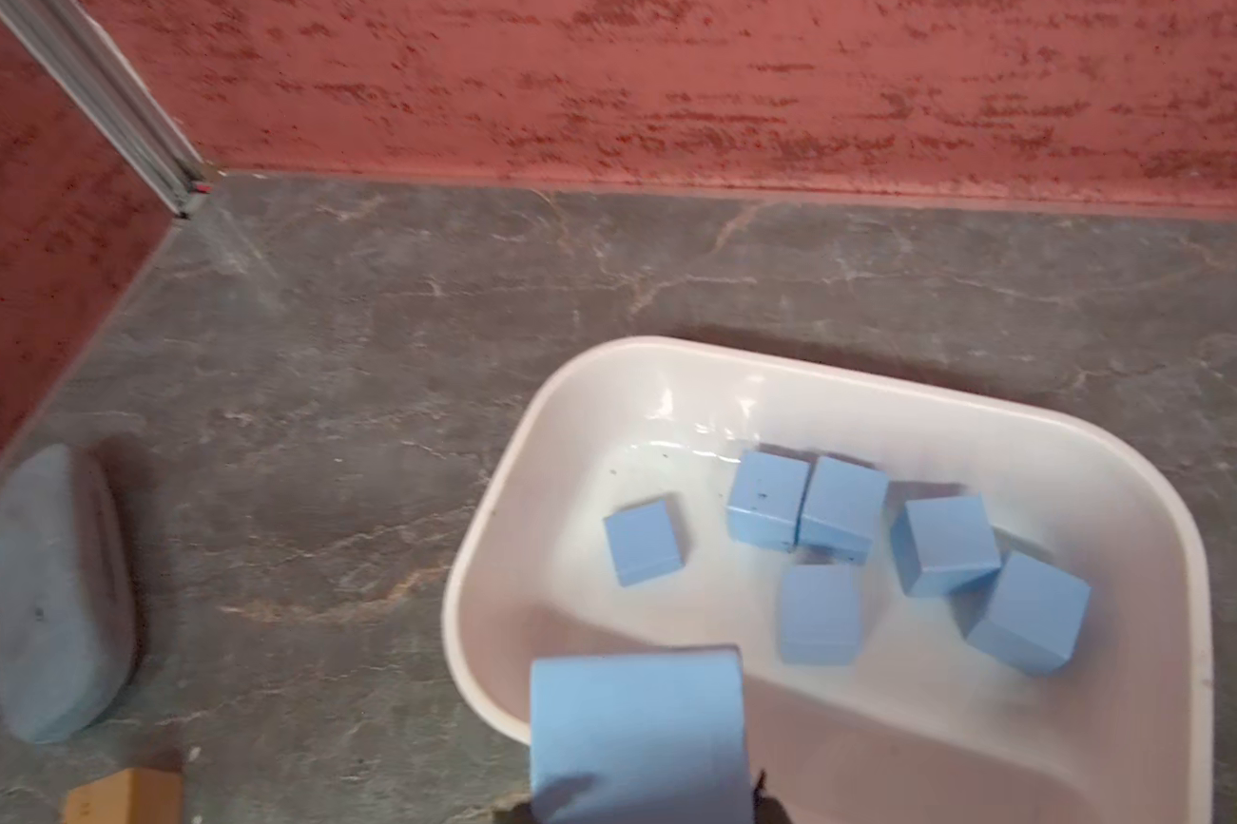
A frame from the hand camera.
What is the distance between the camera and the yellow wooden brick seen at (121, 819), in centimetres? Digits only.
25.9
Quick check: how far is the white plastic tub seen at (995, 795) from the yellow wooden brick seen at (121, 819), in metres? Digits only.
0.343
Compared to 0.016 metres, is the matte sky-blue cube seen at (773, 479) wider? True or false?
true
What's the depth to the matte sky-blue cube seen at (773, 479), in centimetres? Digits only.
27.7
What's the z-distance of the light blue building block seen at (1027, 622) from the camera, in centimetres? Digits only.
23.5
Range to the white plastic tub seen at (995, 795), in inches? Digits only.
9.3
